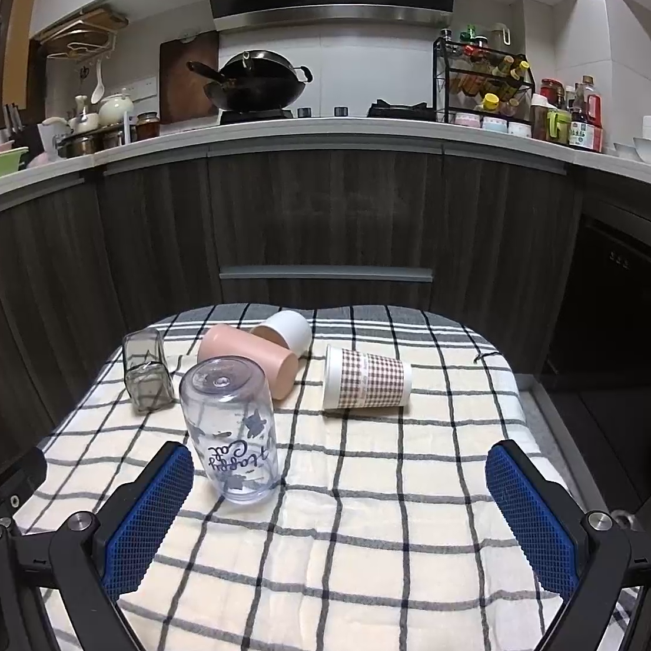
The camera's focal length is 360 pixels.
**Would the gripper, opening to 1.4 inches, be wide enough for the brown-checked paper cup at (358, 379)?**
no

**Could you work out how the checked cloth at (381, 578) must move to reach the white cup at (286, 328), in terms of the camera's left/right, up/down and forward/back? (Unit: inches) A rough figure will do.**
4 inches to the left; 8 inches up; 8 inches forward

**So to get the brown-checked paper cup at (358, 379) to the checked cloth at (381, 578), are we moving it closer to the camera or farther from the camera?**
closer

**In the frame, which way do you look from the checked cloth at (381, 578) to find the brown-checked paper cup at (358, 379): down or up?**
up

